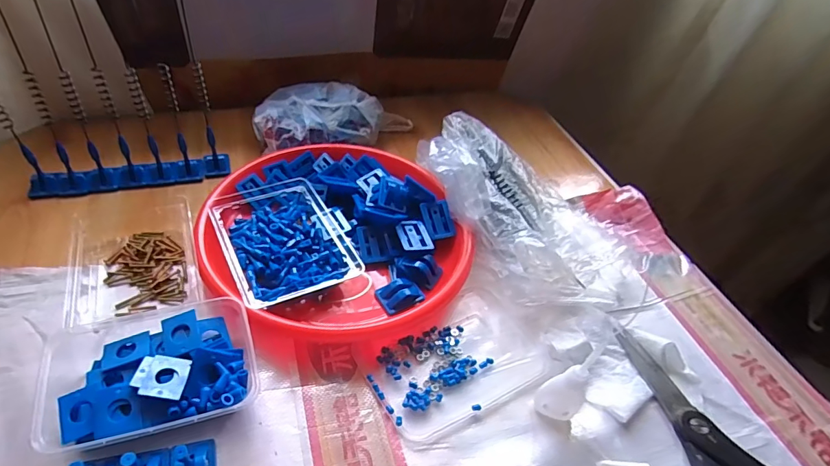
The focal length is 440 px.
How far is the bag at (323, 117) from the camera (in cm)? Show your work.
Edge pixels: (254, 132), (411, 121)
Physical span ≈ 22.7 cm
Apparent span = √((411 − 254)² + (132 − 121)²) = 157 px
Distance from the camera = focal length × physical span / apparent span = 440 × 22.7 / 157 = 63.6 cm
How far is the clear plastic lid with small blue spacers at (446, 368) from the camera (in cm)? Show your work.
Edge pixels: (388, 415), (523, 323)
Physical span ≈ 15.4 cm
Apparent span = √((523 − 388)² + (415 − 323)²) = 163 px
Distance from the camera = focal length × physical span / apparent span = 440 × 15.4 / 163 = 41.6 cm
